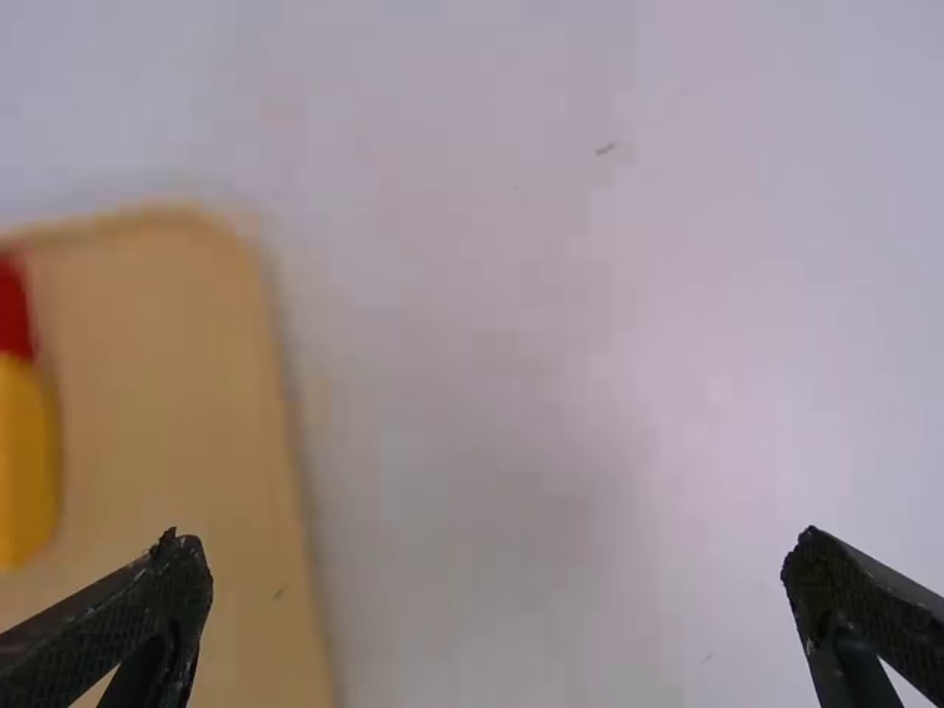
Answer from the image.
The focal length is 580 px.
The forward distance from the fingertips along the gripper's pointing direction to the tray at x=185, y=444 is 9 centimeters.
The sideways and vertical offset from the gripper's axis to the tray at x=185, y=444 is 10 centimeters to the left and 4 centimeters down.
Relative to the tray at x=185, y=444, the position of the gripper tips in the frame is lower.
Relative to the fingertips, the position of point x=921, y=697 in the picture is lower.
